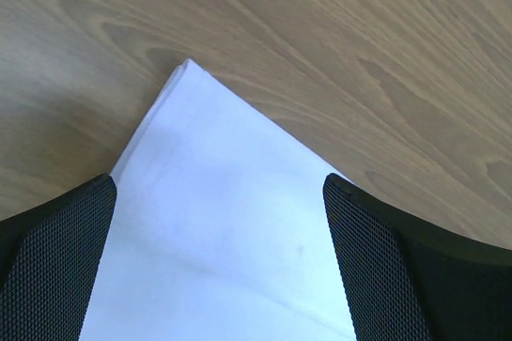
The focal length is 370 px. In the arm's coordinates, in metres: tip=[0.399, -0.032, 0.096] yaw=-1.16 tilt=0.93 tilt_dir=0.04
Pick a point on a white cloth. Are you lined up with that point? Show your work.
White cloth: at (218, 267)
Going straight down, the gripper lands at: (165, 163)
Offset right in the image: about 0.035 m
Offset up in the image: about -0.070 m
Image right, in the arm's axes = (cos(yaw), sin(yaw)) = (cos(-1.16), sin(-1.16)) = (0.399, -0.917)
Image up, in the arm's axes = (-sin(yaw), cos(yaw)) = (0.917, 0.399)
Move = offset right * image right + offset up * image up = 0.035 * (0.399, -0.917) + (-0.070) * (0.917, 0.399) = (-0.050, -0.060) m
Target = tip + move = (0.399, -0.032) + (-0.050, -0.060) = (0.349, -0.092) m
Length of the move = sqrt((-0.050)^2 + (-0.060)^2) = 0.078 m
Lined up (within 0.02 m)? 0.078 >= 0.02, so no
